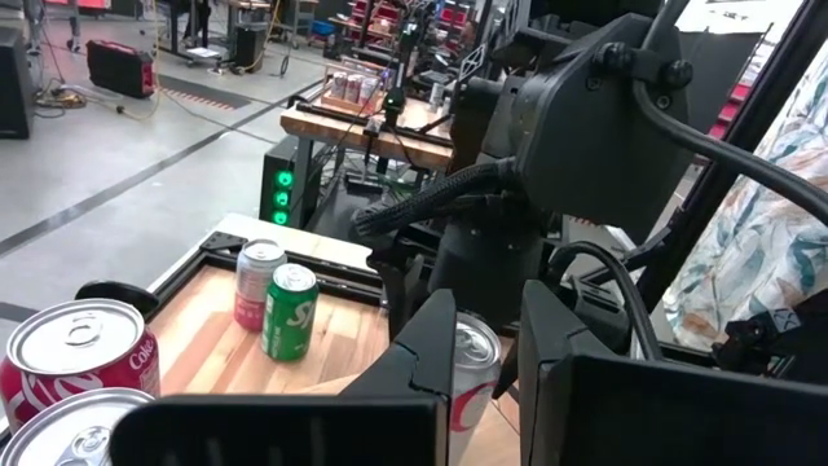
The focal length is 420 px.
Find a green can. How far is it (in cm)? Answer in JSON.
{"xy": [291, 298], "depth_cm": 52.0}
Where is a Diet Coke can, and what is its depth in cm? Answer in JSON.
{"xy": [475, 390], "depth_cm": 20.8}
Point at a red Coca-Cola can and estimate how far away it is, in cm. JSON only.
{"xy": [82, 348], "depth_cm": 20.4}
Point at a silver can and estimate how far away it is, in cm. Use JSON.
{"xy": [340, 77], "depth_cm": 194.2}
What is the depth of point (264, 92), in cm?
469.5
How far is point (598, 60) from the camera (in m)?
0.157
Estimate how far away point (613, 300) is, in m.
0.251
